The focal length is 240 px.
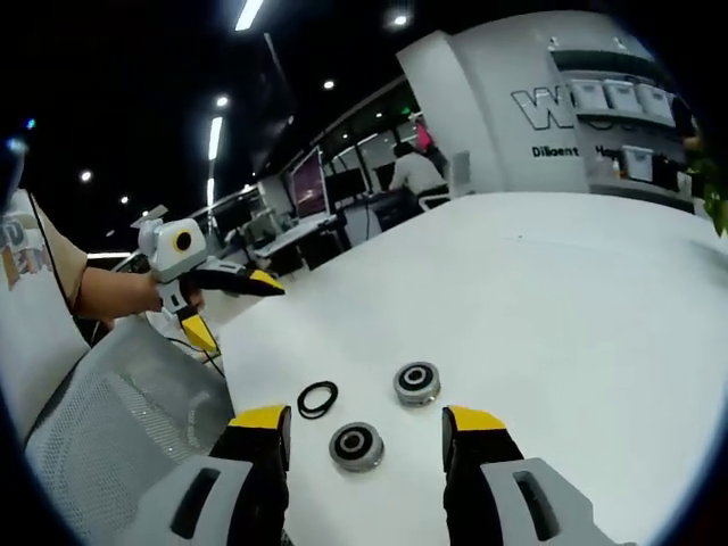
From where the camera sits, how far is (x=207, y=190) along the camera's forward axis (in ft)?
11.699

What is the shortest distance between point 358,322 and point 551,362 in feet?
0.855

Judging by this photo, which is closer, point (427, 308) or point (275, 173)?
point (427, 308)

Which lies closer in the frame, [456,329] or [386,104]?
[456,329]

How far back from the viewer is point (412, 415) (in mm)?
185

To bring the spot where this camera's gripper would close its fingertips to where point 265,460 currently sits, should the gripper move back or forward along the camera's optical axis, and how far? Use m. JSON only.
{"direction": "back", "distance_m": 0.065}

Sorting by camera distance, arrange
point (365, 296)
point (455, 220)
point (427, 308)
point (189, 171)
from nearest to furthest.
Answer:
point (427, 308), point (365, 296), point (455, 220), point (189, 171)

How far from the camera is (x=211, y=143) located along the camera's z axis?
2191mm

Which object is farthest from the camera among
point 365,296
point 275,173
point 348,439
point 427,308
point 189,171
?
point 275,173

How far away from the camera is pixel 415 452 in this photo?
152 mm

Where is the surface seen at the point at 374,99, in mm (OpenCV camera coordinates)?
(121, -2925, 2856)

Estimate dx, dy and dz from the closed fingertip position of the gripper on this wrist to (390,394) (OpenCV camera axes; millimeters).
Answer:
(19, 39, 90)

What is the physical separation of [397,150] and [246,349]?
2.335 m

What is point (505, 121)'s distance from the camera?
1.564 m

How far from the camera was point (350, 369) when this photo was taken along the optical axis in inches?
10.46

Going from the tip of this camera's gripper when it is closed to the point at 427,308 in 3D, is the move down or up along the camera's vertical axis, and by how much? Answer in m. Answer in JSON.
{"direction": "up", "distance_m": 0.034}

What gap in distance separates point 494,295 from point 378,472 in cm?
26.1

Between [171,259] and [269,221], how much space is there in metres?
3.913

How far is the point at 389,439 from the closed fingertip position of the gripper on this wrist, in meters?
0.078

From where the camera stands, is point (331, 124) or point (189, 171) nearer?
point (189, 171)

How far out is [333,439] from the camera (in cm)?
16.5

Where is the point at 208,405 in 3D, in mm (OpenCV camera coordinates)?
(-219, 161, 251)

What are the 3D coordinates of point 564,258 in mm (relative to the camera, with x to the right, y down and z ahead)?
(335, -51, 302)

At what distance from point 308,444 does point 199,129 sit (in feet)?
11.339

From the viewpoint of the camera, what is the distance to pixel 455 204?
925 millimetres

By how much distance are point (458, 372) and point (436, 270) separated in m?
0.248

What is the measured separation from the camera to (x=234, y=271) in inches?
10.39
